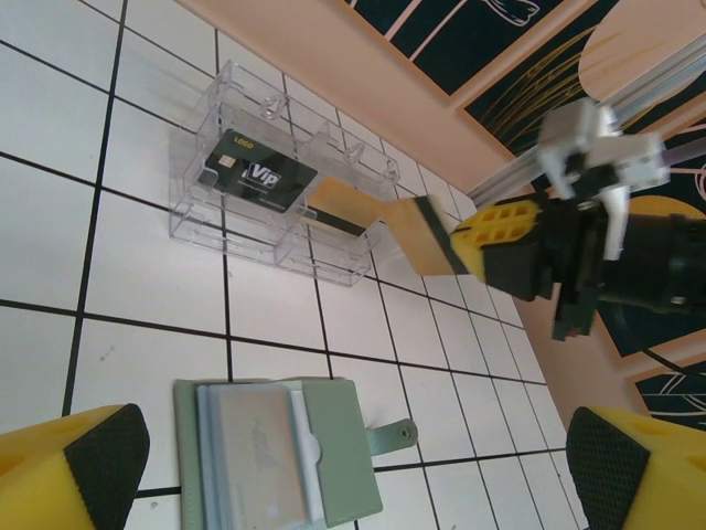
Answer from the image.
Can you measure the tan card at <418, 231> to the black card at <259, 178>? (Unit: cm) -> 13.7 centimetres
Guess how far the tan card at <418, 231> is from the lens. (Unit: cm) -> 33.9 centimetres
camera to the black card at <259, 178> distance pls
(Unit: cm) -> 36.0 centimetres
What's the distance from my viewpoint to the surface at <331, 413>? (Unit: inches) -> 13.6 inches
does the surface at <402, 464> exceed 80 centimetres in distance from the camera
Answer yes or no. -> no
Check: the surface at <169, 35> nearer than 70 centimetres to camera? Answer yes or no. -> yes
